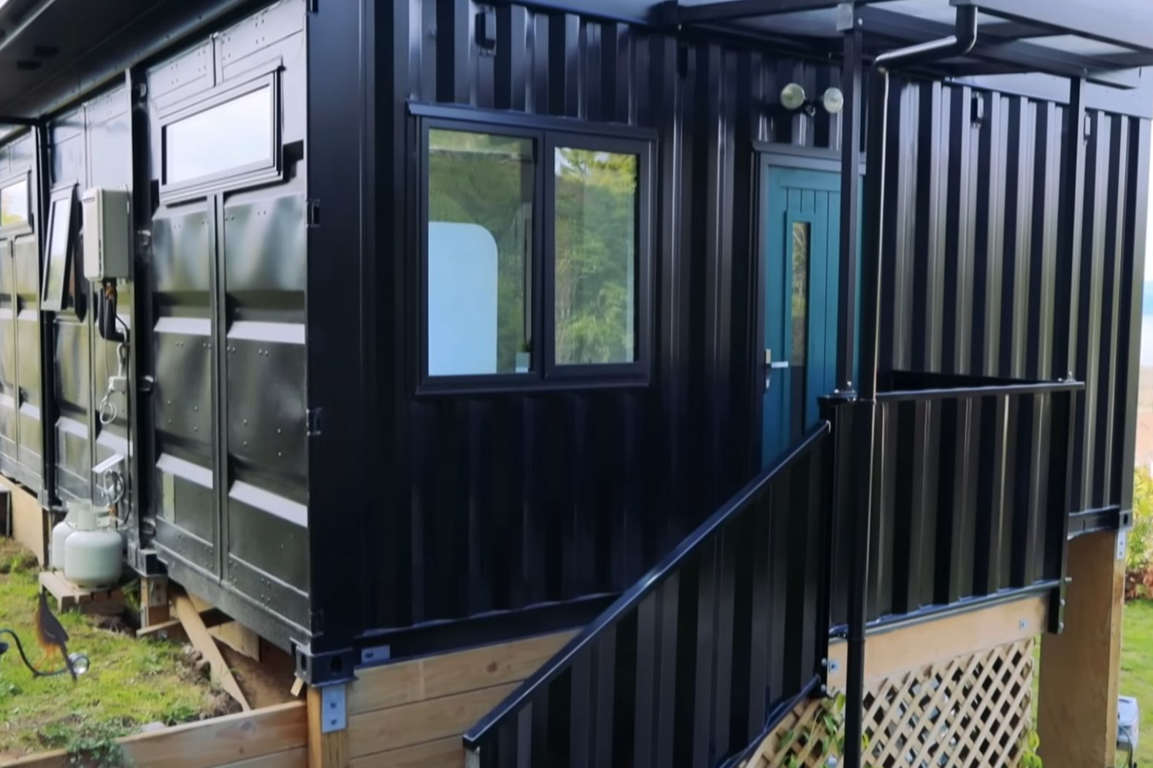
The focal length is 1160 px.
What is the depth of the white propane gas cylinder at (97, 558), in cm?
567.2
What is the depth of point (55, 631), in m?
3.852
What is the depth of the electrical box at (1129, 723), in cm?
724.6
